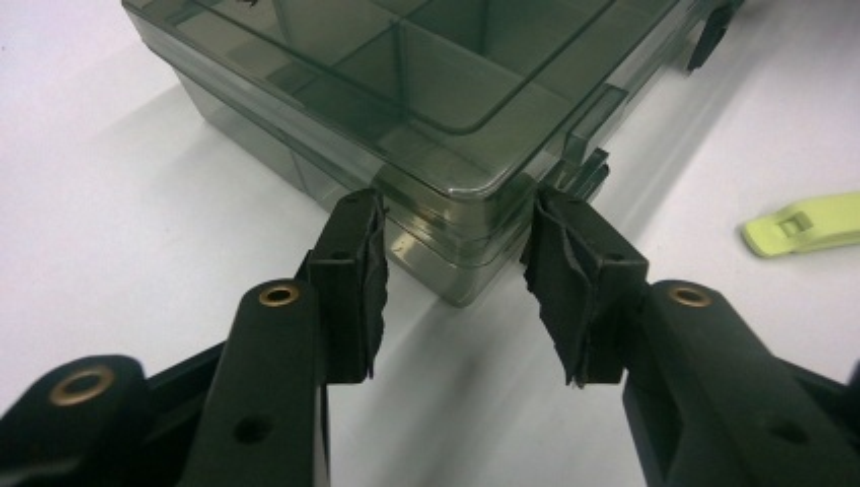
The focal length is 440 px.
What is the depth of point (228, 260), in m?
0.136
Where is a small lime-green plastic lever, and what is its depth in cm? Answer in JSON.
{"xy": [816, 224], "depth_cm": 12.8}
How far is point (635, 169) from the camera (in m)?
0.154
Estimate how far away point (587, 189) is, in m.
0.108
